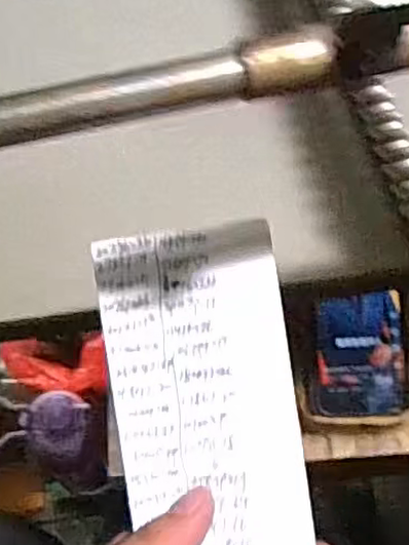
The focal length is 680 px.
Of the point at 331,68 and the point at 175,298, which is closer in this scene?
the point at 331,68

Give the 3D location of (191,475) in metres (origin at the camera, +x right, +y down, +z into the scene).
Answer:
(-0.005, 0.085, 0.277)

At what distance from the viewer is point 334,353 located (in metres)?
0.533

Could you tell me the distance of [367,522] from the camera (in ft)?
3.265

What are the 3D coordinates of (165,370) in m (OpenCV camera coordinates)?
(-0.016, 0.041, 0.281)

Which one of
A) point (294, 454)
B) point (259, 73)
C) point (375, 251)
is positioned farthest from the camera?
point (375, 251)

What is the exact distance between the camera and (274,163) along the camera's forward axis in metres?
0.385

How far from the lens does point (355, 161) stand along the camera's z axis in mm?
381

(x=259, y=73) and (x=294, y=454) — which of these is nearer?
(x=259, y=73)

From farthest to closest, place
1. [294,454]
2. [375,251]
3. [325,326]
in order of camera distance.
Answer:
[325,326] → [375,251] → [294,454]

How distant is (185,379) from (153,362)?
0.015 meters

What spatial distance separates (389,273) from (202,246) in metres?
0.118

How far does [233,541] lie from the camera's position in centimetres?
27.3

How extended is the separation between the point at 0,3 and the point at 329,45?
1.173ft

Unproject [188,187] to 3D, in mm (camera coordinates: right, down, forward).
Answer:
(-9, -49, 394)

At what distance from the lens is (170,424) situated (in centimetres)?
28.0

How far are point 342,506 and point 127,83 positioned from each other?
0.927m

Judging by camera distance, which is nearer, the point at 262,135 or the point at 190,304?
the point at 190,304

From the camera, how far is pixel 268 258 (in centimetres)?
28.1

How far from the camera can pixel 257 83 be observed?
0.175 m

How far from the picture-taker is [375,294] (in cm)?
54.6

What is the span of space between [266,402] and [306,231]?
11.9 cm

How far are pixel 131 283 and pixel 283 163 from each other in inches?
5.60
